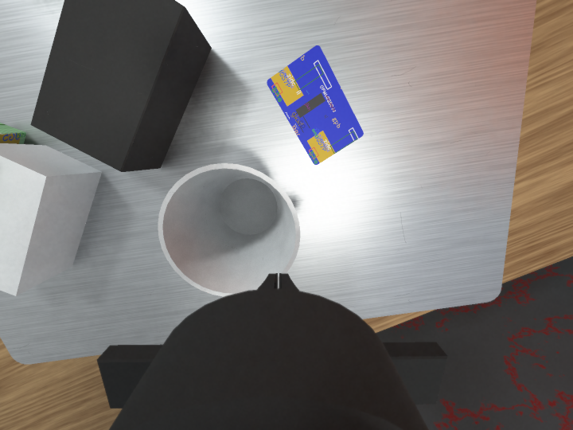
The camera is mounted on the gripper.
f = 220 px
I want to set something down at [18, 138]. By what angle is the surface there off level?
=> roughly 71°
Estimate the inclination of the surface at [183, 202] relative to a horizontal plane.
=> roughly 81°
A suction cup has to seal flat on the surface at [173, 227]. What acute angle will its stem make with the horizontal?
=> roughly 10°
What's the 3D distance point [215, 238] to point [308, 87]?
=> roughly 157 millimeters
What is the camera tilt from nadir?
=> roughly 15°
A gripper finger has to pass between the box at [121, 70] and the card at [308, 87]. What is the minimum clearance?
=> roughly 52 millimeters
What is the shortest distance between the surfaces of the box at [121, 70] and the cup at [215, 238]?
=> roughly 49 millimeters
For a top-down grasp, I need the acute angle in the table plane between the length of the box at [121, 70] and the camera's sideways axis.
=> roughly 60°
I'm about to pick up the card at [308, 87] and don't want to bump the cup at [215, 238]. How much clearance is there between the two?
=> roughly 44 millimeters
